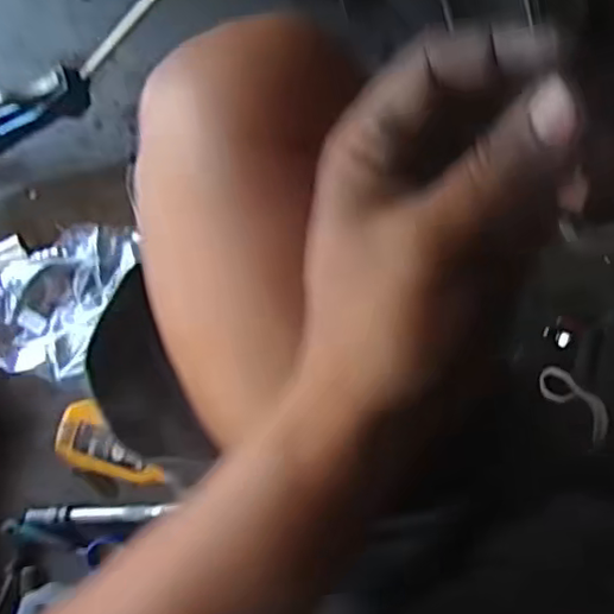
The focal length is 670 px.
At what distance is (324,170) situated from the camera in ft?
0.705

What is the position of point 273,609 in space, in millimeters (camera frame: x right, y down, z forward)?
(-9, 111, 241)

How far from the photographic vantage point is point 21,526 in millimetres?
731

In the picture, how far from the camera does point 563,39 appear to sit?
647 millimetres

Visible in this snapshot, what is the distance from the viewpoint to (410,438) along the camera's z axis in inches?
9.10

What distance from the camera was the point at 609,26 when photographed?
64.1 centimetres

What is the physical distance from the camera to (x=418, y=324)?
0.188 metres

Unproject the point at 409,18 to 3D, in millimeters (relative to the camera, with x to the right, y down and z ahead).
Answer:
(110, -268, 660)

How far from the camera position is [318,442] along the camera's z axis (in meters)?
0.215

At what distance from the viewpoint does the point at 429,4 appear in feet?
2.138

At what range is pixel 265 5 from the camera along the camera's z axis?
2.264 feet
